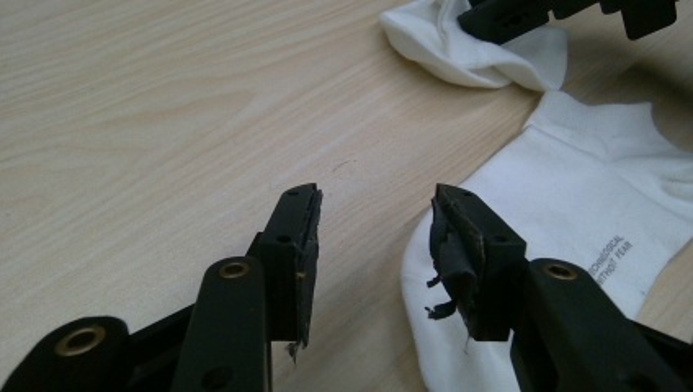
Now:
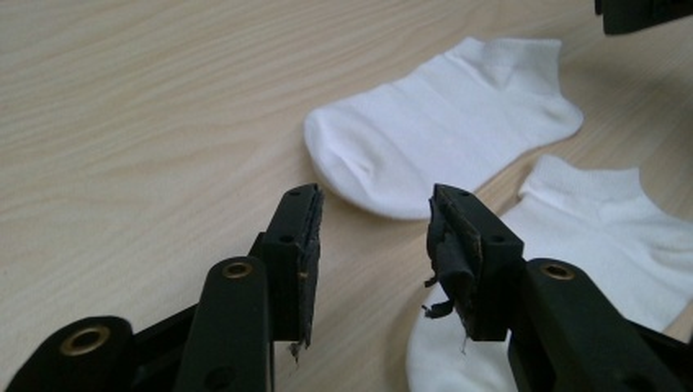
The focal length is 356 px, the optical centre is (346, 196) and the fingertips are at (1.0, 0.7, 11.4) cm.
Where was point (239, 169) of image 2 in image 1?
[235, 117]
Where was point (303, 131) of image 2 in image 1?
[298, 81]
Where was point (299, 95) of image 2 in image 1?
[295, 48]
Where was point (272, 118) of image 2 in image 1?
[267, 70]
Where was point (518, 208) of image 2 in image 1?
[521, 139]
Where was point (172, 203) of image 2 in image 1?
[169, 150]
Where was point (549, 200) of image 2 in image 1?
[555, 133]
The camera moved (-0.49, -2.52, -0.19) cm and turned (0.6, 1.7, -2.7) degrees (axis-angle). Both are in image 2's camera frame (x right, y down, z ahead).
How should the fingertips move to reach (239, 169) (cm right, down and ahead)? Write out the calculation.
Match in image 1: (235, 117)
Lens distortion: small
Without the rotation = (235, 117) rotated by (-0.6, -1.7, 2.7) degrees = (227, 115)
Disparity in y = 115 - 169 = -54 px
Pixels from centre = 115 - 196 = -81 px
Depth = (focal length * move down - pixels from centre * move ahead) / disparity = (356 * (-2.52) - (-81) * (-0.19)) / (-54) = (-897.12 - 15.39) / (-54) = -912.51 / (-54) = 16.9 cm
Right of the camera = (x - centre x) * depth / focal length = (239 - 346) * 16.9 / 356 = -5.1 cm
Down from the camera = (y - centre y) * depth / focal length = (169 - 196) * 16.9 / 356 = -1.3 cm
Offset = (right, down, depth) - fingertips = (-5.1, -1.3, 16.9) - (1.0, 0.7, 11.4) = (-6.1, -2.0, 5.5) cm
Is that point where the fingertips would close? no
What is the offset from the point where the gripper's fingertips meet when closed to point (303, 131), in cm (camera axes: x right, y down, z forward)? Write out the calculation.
Match in image 1: (298, 81)
Lens distortion: small
Without the rotation = (298, 81) rotated by (-0.6, -1.7, 2.7) degrees = (293, 82)
Disparity in y = 82 - 131 = -49 px
Pixels from centre = 82 - 196 = -114 px
Depth = (focal length * move down - pixels from centre * move ahead) / disparity = (356 * (-2.52) - (-114) * (-0.19)) / (-49) = (-897.12 - 21.66) / (-49) = -918.78 / (-49) = 18.8 cm
Right of the camera = (x - centre x) * depth / focal length = (303 - 346) * 18.8 / 356 = -2.3 cm
Down from the camera = (y - centre y) * depth / focal length = (131 - 196) * 18.8 / 356 = -3.4 cm
Offset = (right, down, depth) - fingertips = (-2.3, -3.4, 18.8) - (1.0, 0.7, 11.4) = (-3.3, -4.1, 7.4) cm
Is that point where the fingertips would close? no
